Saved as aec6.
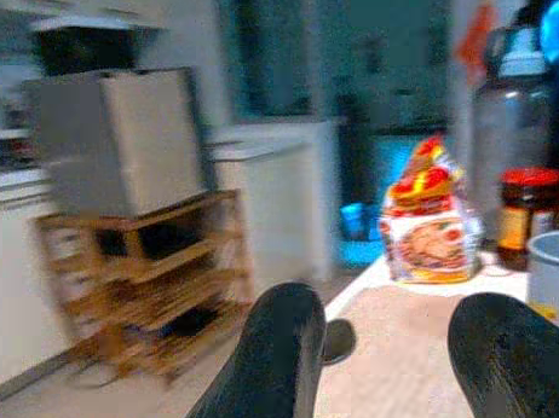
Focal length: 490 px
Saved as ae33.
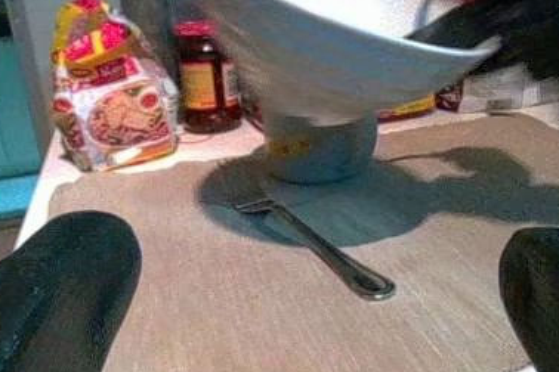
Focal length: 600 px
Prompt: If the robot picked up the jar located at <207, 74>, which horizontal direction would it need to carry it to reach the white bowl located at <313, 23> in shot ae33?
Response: right

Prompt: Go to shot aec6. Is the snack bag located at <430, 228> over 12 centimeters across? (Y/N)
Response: N.

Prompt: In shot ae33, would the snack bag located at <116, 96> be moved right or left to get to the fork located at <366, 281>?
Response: right

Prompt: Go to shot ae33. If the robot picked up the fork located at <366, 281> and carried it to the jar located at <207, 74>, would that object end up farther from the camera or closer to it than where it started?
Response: farther

